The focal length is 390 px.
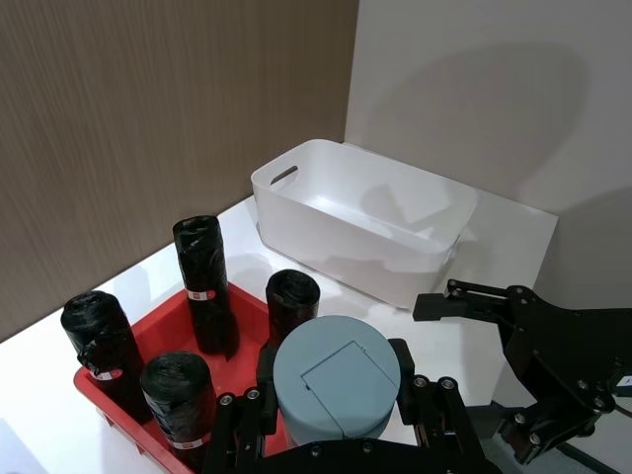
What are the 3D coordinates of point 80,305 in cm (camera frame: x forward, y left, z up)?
(29.9, 18.4, -5.7)

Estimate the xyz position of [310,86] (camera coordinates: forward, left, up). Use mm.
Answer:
(751, 14, 281)

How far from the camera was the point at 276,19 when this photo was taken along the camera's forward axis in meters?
0.608

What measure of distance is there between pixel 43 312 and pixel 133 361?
8.93 inches

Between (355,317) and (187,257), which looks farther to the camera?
(355,317)

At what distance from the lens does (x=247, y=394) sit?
15.8cm

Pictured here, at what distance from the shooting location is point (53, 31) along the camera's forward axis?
0.376 meters

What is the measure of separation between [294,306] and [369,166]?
0.393 meters

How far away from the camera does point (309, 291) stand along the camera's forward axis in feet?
1.064

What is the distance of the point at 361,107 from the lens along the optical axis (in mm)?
874

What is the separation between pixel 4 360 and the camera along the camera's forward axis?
1.433 feet

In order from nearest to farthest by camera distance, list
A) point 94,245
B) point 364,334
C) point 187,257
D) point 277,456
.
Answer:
1. point 277,456
2. point 364,334
3. point 187,257
4. point 94,245

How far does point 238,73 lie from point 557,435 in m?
0.581

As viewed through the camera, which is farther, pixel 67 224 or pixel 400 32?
pixel 400 32

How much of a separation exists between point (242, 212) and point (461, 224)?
1.195ft

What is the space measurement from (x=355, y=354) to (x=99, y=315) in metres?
0.233

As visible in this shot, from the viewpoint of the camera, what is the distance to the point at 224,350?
1.451 ft

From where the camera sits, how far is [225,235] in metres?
0.635

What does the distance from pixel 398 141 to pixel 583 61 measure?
35.6cm

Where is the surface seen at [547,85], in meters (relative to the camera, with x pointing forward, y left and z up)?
(0.653, -0.389, 0.248)

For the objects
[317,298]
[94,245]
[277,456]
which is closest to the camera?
[277,456]

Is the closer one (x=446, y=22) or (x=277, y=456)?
(x=277, y=456)

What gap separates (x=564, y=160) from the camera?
69.0cm
